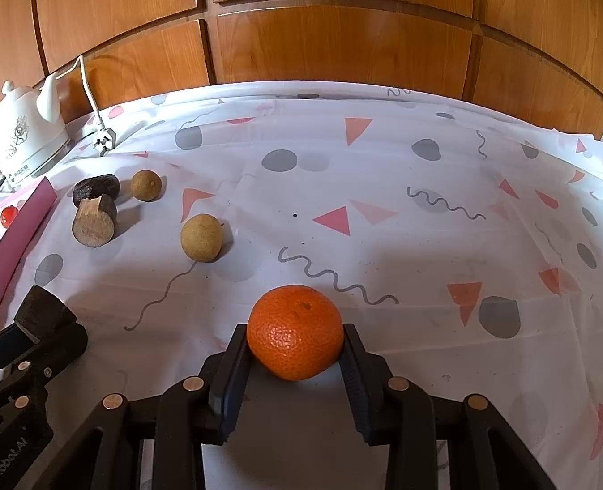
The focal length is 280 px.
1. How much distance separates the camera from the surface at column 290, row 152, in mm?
Around 235 millimeters
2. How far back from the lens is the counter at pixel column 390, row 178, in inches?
Around 8.3 inches
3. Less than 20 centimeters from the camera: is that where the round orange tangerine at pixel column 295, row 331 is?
Yep
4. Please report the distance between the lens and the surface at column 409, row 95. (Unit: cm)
Around 31.7 centimeters
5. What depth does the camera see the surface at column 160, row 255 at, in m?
Around 0.156 meters
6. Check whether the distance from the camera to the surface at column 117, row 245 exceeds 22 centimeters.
Nope
